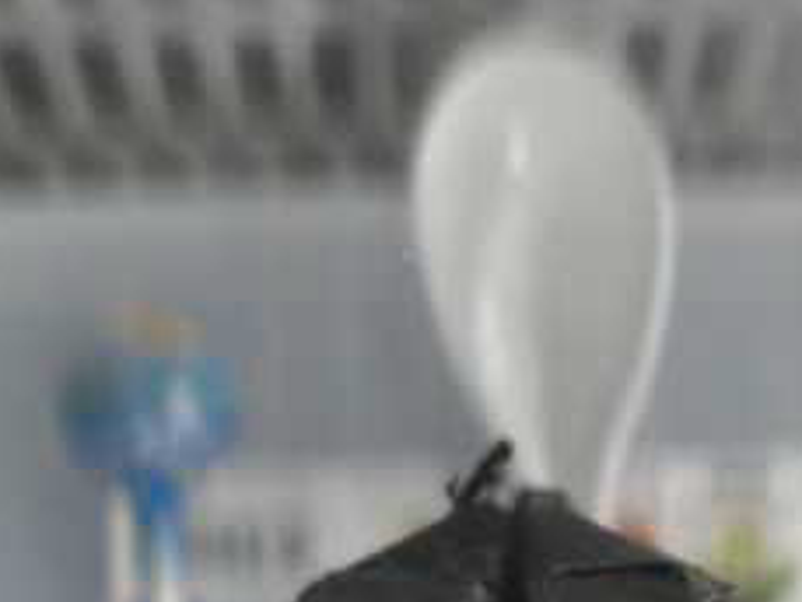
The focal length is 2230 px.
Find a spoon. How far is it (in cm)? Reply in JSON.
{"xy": [541, 162], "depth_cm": 36.9}
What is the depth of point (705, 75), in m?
0.457
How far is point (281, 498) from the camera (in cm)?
36.2
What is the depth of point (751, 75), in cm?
45.8
